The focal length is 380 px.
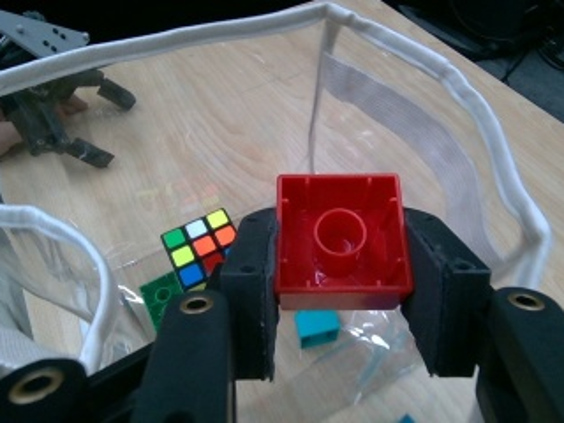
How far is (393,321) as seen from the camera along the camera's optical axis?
0.316m

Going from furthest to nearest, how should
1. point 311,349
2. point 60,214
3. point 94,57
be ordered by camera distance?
point 60,214, point 311,349, point 94,57

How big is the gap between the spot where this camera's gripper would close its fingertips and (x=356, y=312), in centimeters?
22.8

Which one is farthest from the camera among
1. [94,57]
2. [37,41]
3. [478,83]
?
[478,83]

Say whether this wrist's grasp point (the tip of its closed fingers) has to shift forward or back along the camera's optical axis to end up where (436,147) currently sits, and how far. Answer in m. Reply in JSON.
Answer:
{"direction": "forward", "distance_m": 0.122}

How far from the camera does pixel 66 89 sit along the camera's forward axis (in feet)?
1.415

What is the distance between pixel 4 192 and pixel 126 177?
0.123 m

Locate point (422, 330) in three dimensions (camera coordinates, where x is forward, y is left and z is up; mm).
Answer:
(83, -31, -26)

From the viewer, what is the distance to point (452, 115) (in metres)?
0.458

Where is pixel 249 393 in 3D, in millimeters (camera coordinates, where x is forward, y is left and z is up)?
(289, 24, -138)

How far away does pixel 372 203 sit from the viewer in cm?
11.4

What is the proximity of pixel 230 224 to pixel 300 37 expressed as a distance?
1.226 ft

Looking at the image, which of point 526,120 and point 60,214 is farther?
point 526,120

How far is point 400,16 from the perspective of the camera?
0.593 meters

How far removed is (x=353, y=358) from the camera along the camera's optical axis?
0.300 metres

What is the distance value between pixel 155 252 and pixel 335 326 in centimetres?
18.1

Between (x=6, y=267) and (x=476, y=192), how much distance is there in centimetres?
38.9

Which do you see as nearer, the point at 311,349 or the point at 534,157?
the point at 311,349

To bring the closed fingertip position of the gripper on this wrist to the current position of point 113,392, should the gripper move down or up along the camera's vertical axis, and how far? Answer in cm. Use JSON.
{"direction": "down", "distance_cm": 2.1}

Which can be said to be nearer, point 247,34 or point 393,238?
point 393,238

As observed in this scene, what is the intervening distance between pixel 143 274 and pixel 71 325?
0.068 m

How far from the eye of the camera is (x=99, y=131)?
46.3 cm

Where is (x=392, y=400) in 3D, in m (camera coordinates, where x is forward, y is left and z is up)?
(0.281, -0.083, -0.142)

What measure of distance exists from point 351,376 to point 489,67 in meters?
1.672

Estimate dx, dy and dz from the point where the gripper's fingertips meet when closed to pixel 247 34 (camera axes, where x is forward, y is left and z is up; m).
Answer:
(0.100, 0.034, 0.106)

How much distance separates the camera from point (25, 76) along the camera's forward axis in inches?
7.89

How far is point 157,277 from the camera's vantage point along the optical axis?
347 millimetres
